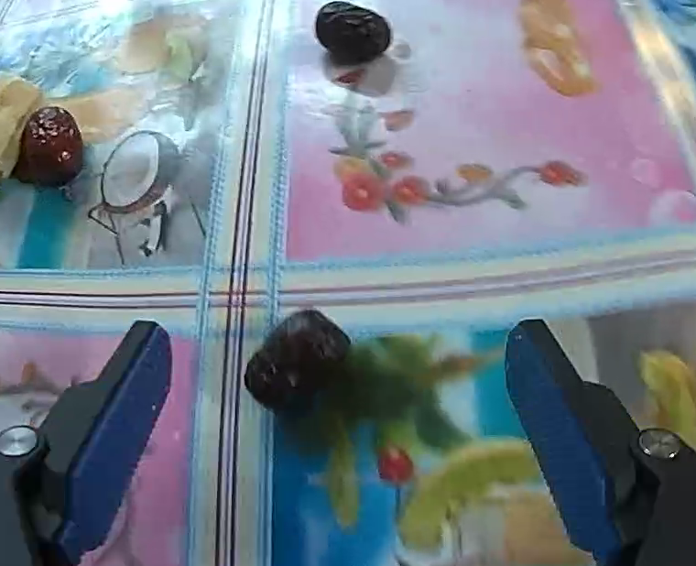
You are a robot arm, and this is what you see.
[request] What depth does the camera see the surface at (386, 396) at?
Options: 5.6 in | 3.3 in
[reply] 5.6 in
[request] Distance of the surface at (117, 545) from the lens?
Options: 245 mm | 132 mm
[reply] 132 mm
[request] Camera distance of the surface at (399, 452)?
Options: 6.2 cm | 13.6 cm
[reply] 13.6 cm
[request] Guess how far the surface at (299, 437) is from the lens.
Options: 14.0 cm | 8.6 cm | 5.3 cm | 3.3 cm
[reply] 14.0 cm
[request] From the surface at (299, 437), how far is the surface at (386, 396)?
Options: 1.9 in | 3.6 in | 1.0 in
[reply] 1.0 in
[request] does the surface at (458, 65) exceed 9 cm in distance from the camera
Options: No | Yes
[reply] Yes
